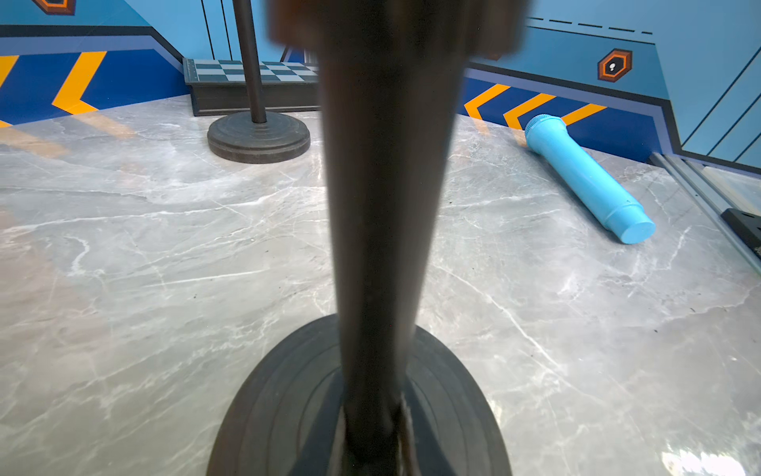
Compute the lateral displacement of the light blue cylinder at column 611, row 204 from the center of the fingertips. Best guess: 22.7 centimetres right.
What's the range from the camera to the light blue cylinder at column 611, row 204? The light blue cylinder at column 611, row 204 sits about 25.2 centimetres away.
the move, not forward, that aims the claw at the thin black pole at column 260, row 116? Just 12.8 centimetres left and 6.2 centimetres up.
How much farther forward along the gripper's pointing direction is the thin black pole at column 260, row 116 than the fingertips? 26.6 centimetres or so.
